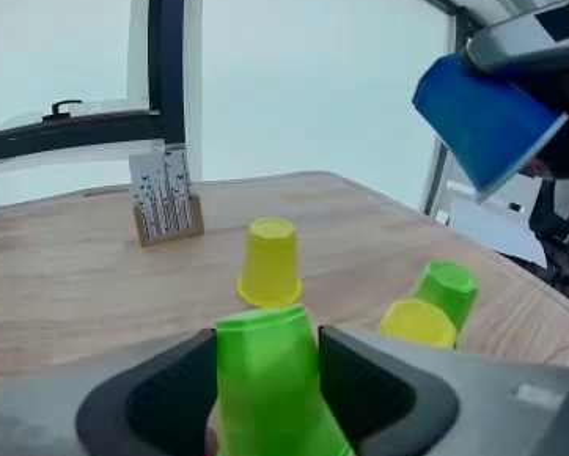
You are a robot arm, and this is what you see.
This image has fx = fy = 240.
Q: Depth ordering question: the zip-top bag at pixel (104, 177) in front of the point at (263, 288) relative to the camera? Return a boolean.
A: I can't find the zip-top bag in this picture.
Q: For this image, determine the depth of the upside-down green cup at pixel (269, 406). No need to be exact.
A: ~9 cm
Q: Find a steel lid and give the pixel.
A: There isn't a steel lid in this view.
